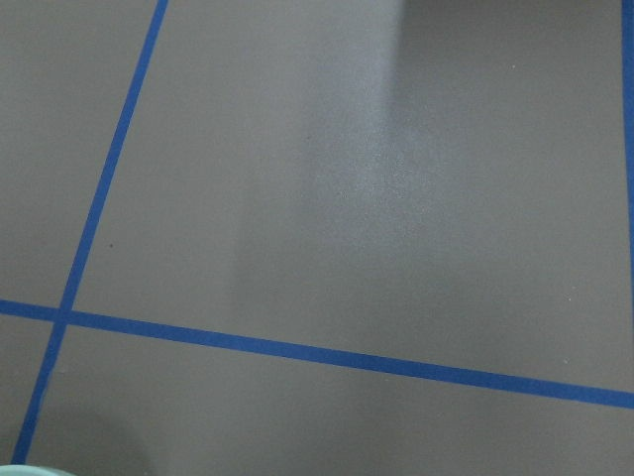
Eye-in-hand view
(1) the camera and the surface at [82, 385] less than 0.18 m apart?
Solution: No
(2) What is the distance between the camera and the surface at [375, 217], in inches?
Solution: Around 13.6 in
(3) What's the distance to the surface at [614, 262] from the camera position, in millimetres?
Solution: Around 328 mm
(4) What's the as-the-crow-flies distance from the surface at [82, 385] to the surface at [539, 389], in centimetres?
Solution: Around 31.6 cm
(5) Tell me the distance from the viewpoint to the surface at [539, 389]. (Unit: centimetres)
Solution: Around 30.8 cm
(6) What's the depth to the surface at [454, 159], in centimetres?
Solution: Around 35.6 cm
